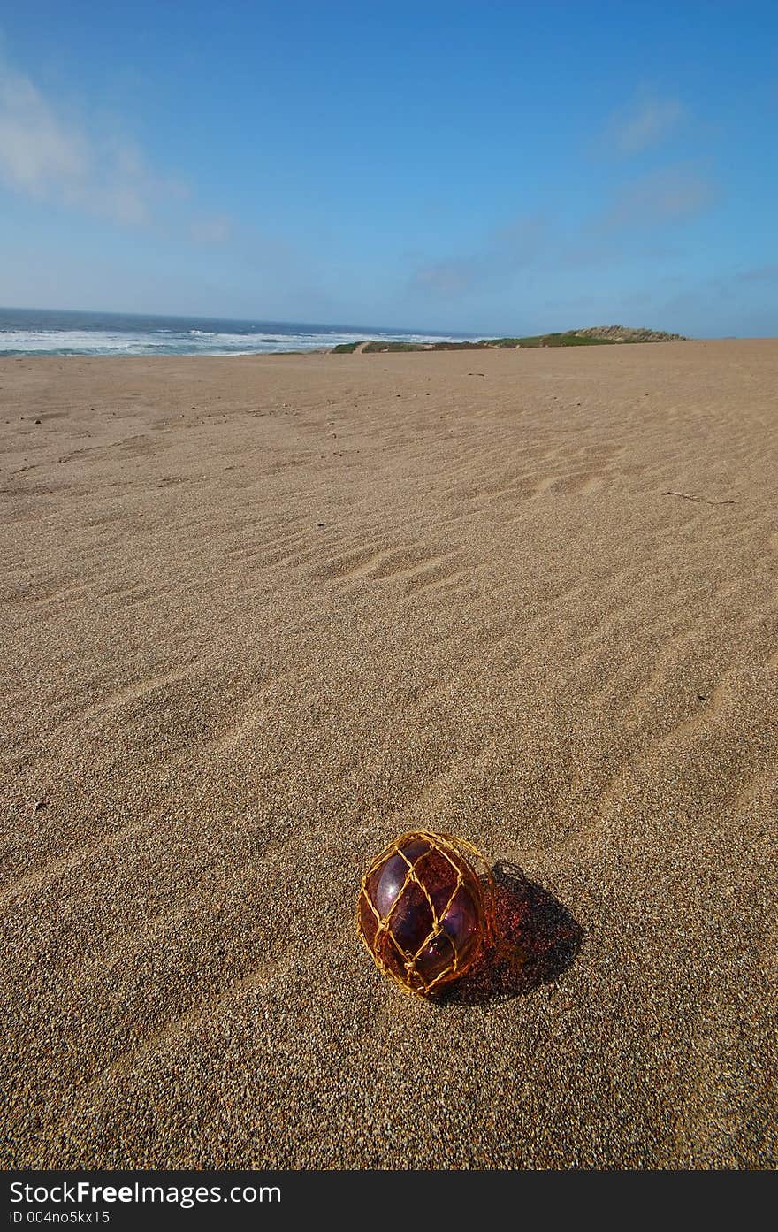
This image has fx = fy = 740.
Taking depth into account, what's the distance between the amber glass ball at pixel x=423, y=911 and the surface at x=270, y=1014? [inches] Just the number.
4.7
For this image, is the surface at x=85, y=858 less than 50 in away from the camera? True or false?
True.
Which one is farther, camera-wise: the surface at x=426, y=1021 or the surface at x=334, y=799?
surface at x=334, y=799
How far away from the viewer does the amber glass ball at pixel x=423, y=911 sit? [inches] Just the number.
17.9
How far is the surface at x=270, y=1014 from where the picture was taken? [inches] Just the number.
18.3
